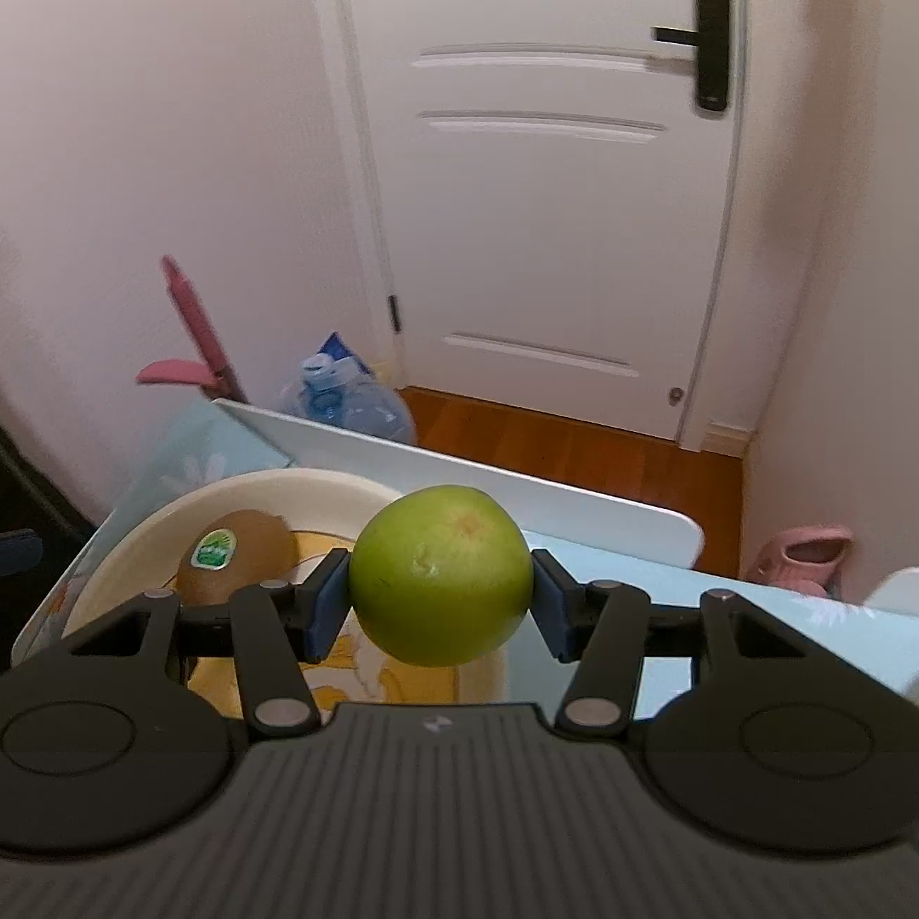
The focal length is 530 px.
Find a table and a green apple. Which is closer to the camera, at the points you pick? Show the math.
Table: at (848, 646), depth ≈ 17.8 cm
Green apple: at (442, 573), depth ≈ 11.2 cm
Compare the depths: 11.2 < 17.8
Answer: green apple
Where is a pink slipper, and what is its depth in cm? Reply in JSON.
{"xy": [795, 558], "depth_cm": 53.5}
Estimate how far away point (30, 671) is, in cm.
5.2
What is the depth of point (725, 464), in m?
1.218
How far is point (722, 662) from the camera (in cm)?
6.5
